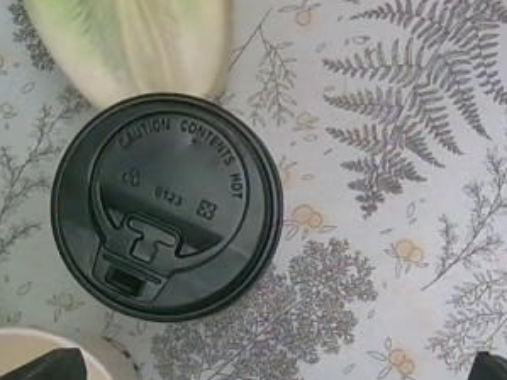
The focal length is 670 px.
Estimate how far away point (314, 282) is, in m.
0.37
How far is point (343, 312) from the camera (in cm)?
37.3
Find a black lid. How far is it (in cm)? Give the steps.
Position in the image: (167, 195)
Edges: (53, 207), (280, 207)
Apparent span = 280 − 53 = 227 px
True span ≈ 8.6 cm
Depth = focal length × true span / apparent span = 670 × 8.6 / 227 = 25.4 cm
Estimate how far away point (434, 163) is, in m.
0.37
